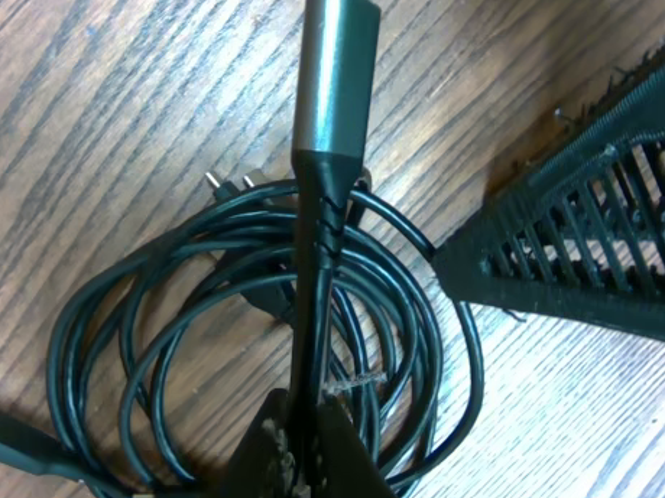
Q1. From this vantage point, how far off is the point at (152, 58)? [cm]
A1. ~15.8 cm

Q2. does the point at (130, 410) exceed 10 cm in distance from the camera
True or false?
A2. true

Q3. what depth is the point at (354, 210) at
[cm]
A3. ~17.0 cm

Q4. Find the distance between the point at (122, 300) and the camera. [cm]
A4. ~16.2 cm

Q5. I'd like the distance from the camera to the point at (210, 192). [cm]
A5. ~16.7 cm

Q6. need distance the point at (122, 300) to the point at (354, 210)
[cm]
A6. ~8.9 cm

